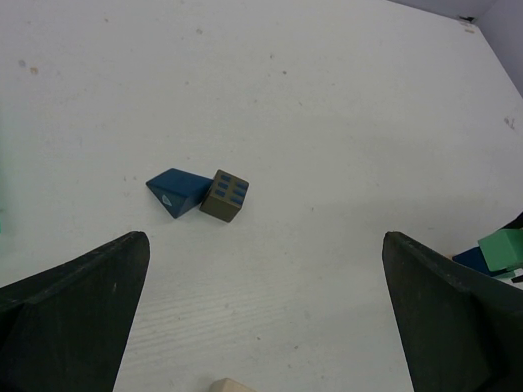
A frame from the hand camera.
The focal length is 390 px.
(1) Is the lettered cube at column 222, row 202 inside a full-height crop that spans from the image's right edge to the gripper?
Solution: No
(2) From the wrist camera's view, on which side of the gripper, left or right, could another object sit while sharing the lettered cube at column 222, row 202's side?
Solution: Left
